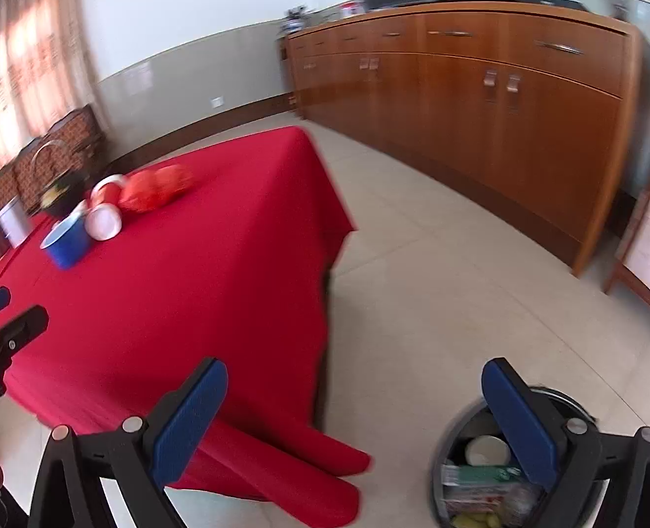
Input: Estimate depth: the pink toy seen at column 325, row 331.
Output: This image doesn't seem to have a pink toy in it.
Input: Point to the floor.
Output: column 450, row 277
